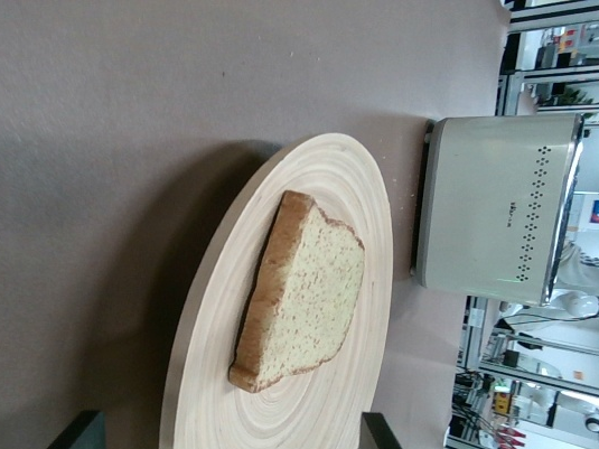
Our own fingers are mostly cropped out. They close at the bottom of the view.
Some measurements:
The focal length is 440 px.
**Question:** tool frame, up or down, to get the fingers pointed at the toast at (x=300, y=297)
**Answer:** up

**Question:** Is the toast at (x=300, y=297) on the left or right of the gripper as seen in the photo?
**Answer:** right

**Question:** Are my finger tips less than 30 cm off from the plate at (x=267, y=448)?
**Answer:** yes

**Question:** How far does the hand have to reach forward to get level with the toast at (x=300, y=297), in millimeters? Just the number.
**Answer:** 109

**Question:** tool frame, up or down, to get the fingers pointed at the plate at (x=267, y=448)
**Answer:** down

